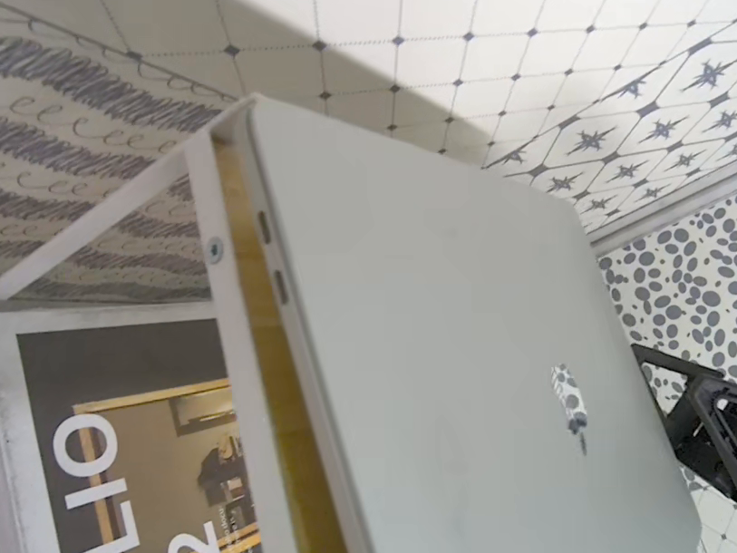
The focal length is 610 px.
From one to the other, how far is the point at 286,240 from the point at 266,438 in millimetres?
55

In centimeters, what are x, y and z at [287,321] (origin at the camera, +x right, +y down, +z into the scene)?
(-1.8, 1.0, 15.2)

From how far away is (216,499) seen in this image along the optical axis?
30.9 cm

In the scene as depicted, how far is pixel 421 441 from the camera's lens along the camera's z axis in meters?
0.161

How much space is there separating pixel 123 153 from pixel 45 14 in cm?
10.5

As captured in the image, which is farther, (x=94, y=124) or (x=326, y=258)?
(x=94, y=124)

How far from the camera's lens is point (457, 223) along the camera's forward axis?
217 mm

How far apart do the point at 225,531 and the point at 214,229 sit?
0.168 metres

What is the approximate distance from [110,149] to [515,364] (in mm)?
254

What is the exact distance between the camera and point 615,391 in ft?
0.899

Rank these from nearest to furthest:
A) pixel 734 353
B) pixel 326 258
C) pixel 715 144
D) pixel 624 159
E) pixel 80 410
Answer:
pixel 326 258 → pixel 80 410 → pixel 624 159 → pixel 715 144 → pixel 734 353

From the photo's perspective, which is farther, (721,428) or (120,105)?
(721,428)

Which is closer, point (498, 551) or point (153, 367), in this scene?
point (498, 551)

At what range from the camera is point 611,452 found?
246mm

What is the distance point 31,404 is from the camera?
268 millimetres

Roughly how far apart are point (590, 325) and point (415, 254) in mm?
130

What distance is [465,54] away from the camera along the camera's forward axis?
35.4 cm

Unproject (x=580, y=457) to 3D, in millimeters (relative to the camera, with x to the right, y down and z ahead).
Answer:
(82, 65, 225)

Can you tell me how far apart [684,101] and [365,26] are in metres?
0.335

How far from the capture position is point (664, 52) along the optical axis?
412mm

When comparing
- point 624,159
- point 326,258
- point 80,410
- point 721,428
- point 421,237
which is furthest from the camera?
point 624,159

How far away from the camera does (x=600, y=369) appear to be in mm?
269

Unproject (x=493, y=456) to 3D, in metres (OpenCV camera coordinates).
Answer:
(0.039, 0.051, 0.183)
